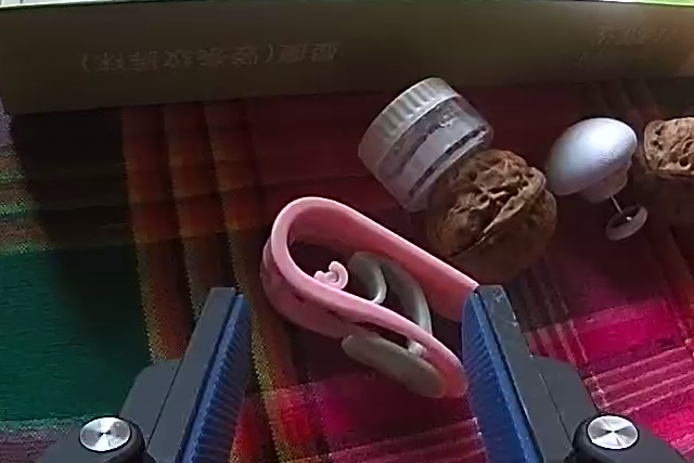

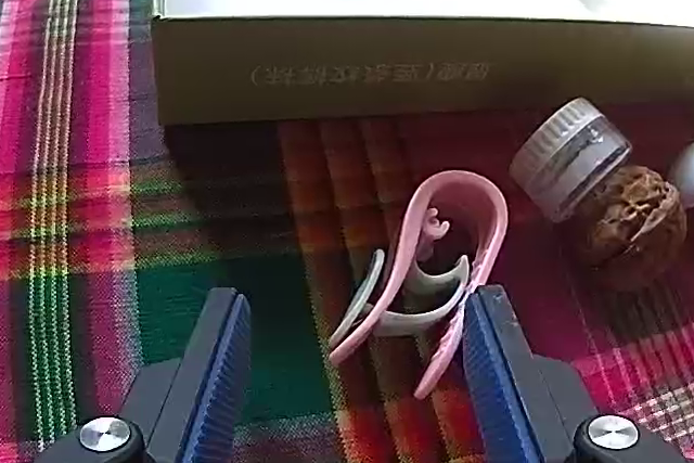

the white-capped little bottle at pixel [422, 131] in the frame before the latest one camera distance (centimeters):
14
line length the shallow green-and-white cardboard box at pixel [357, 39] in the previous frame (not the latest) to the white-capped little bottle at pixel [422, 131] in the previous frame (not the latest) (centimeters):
3
